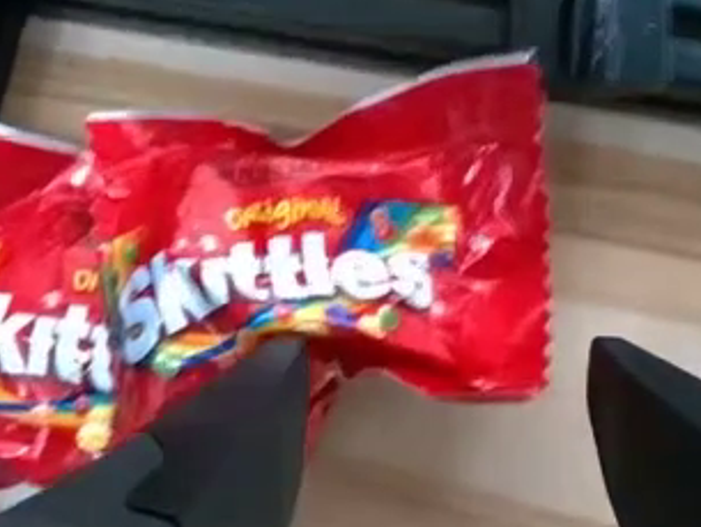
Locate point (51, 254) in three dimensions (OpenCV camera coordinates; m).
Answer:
(-0.049, -0.002, 0.125)

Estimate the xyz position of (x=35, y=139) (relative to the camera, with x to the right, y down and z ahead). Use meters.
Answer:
(-0.055, -0.022, 0.133)

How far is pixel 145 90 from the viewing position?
0.14 metres

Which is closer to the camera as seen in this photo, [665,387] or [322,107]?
[665,387]

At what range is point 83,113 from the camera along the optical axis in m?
0.15

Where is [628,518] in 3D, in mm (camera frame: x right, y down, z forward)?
(34, 32, 91)

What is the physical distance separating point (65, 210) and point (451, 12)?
72mm

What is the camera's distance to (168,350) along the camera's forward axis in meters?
0.12

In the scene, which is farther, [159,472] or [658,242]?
[658,242]

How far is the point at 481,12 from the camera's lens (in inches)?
4.66

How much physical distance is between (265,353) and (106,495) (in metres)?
0.04

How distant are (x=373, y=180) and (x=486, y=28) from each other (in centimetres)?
3.1

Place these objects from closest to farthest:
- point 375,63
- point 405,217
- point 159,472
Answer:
point 159,472
point 405,217
point 375,63

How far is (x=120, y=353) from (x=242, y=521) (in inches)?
2.06

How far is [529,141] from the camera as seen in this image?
4.38 inches

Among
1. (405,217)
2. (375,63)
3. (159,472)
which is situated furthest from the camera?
(375,63)

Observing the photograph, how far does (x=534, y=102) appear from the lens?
0.360ft

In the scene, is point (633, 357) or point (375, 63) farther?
point (375, 63)

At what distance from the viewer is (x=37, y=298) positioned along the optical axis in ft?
0.41

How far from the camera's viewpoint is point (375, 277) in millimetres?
112

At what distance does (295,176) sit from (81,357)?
45 millimetres

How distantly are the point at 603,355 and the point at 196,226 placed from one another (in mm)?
63

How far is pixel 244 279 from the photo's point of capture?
11.4 cm
